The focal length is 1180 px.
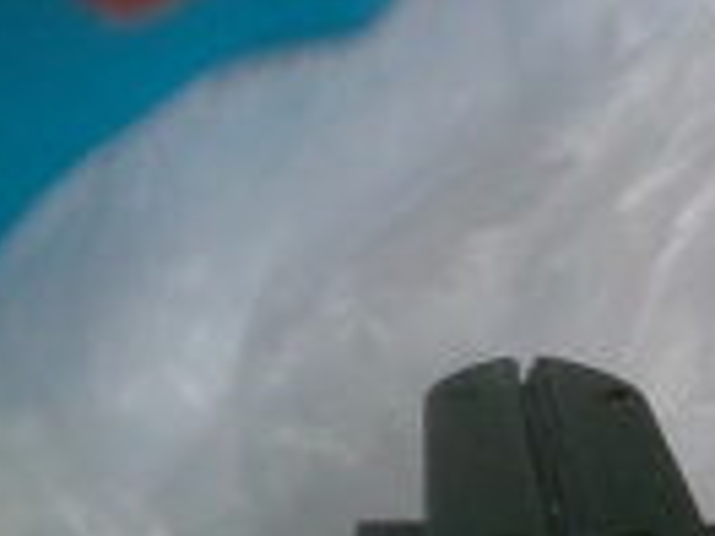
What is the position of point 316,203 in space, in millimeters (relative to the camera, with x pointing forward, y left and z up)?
(130, 4, 7)

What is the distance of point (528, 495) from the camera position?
8.1cm

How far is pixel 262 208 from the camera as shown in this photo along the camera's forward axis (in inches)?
4.98

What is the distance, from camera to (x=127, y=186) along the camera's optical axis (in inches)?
5.32

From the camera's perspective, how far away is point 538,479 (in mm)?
84

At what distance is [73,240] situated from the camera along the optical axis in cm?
13.7

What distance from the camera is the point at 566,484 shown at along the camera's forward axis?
0.271 feet

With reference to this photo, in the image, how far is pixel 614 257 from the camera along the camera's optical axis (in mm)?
141

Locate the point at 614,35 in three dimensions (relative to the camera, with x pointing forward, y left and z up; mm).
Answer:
(156, -34, 30)

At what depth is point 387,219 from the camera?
13.3cm

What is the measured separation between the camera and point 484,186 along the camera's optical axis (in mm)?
141

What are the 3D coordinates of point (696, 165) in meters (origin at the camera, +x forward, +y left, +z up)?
(0.148, -0.043, 0.013)
